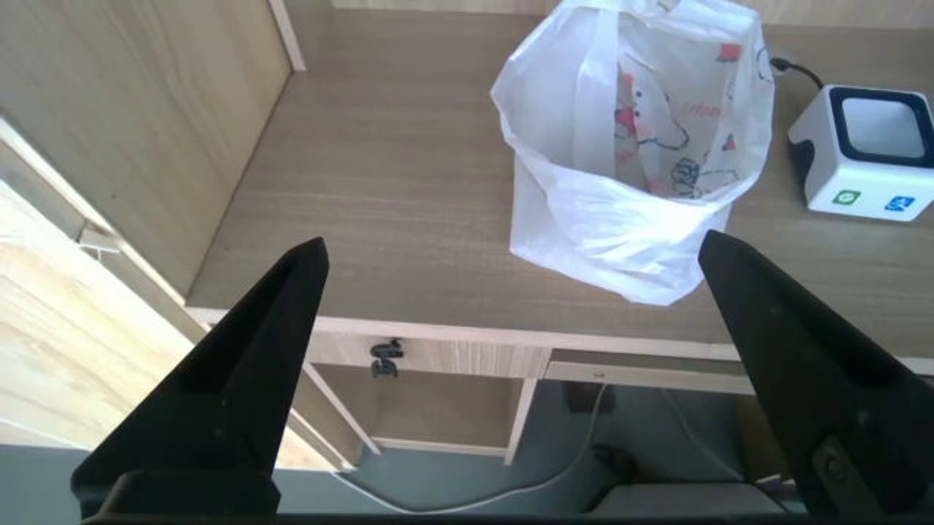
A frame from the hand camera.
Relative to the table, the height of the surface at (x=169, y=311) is 0 millimetres.
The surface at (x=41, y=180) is 143 millimetres above the table.
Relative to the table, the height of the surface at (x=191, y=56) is 116 millimetres.
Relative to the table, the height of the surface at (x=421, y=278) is 0 millimetres.
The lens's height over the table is 347 millimetres.
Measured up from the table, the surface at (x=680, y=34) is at 72 millimetres.
